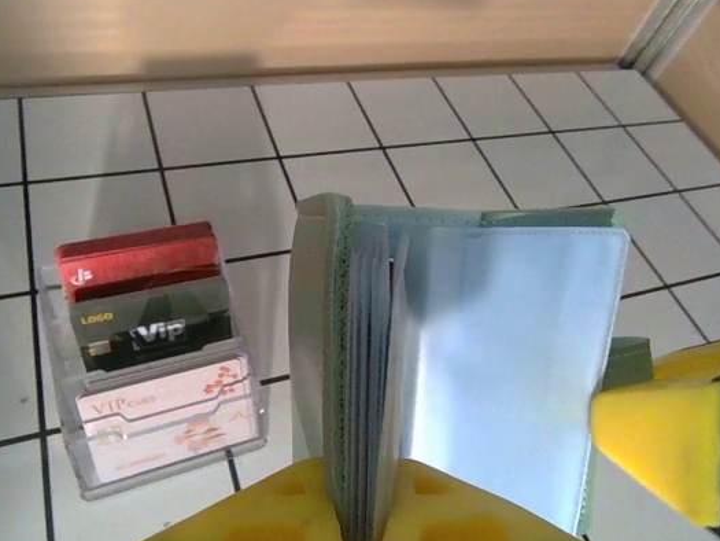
The camera's distance to the surface at (140, 485) comes out to 295 mm.
From where the picture was taken, the surface at (150, 181) is about 425 mm away.
The range from the camera to the surface at (606, 44) is 712 mm.
The nearer to the camera, of the surface at (406, 142) and the surface at (689, 151), is the surface at (406, 142).
A straight line from the surface at (150, 181) to the surface at (406, 142) would be 238 mm long.
Seen from the camera, of the surface at (349, 404) and the surface at (321, 73) the further one is the surface at (321, 73).
The distance from the surface at (140, 485) to the surface at (349, 404) is 269 mm.
